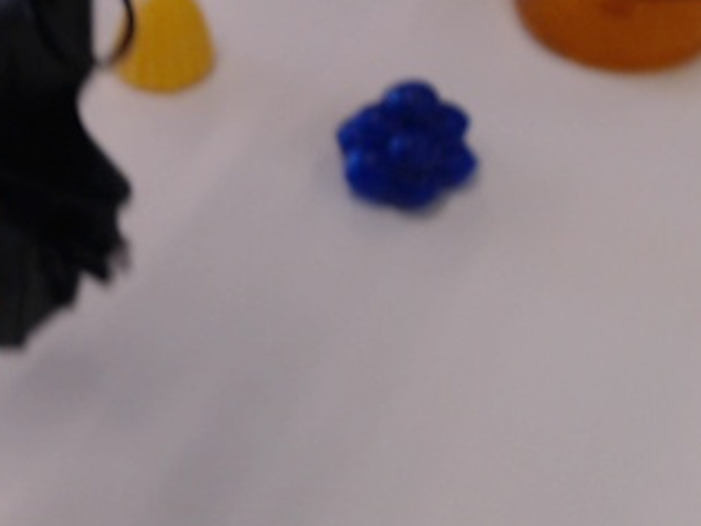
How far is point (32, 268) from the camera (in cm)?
33.8
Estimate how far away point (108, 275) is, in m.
0.334
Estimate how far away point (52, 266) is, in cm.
34.5
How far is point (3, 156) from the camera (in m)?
0.328
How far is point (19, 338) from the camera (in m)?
0.359
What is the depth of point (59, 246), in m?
0.335
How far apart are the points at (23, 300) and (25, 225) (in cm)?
2.3
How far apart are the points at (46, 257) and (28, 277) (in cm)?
0.7
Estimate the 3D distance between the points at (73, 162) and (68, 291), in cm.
5.5
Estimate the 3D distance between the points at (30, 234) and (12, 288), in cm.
1.9
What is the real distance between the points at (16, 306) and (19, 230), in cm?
2.5
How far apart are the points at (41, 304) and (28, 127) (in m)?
0.056
